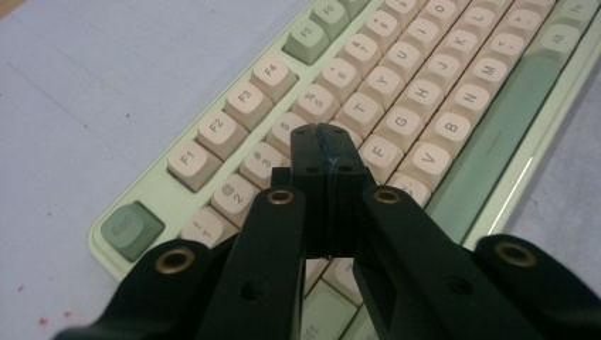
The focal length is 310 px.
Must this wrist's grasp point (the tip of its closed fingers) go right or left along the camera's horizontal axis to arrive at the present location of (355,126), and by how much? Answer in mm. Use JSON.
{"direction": "right", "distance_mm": 20}

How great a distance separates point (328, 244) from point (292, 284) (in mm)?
39

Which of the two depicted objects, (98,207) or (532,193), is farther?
(98,207)

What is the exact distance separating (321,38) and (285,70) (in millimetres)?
26

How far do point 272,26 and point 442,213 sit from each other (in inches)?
6.63

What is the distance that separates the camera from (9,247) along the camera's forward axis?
0.550ft

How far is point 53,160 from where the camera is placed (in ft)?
0.62

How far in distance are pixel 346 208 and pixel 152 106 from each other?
163 mm

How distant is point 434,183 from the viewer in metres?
0.13

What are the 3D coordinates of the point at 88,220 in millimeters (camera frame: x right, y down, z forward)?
(-118, 28, 169)

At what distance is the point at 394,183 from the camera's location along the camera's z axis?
5.02 inches

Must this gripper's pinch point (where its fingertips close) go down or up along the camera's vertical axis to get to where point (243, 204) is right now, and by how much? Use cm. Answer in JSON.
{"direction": "down", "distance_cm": 1.9}

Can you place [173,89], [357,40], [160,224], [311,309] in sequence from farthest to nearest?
1. [173,89]
2. [357,40]
3. [160,224]
4. [311,309]

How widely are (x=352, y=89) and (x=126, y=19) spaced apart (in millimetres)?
198

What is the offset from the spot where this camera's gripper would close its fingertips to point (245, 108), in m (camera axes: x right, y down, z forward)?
(-0.030, -0.024, 0.033)

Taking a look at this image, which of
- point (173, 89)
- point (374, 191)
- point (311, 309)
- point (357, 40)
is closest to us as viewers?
point (374, 191)

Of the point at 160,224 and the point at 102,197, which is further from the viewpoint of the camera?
the point at 102,197

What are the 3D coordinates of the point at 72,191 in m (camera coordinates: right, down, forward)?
(-0.133, 0.013, 0.178)

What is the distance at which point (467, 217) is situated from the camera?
0.397 feet

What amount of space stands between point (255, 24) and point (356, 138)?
0.13 meters

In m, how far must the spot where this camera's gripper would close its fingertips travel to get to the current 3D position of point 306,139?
0.007

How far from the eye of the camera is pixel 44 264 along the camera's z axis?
161 millimetres

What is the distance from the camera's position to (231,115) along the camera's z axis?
0.473ft

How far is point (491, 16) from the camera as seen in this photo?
0.16m

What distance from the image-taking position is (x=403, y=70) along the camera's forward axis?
0.15 meters

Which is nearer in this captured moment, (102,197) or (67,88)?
(102,197)

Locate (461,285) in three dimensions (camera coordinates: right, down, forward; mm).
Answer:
(29, 20, 54)
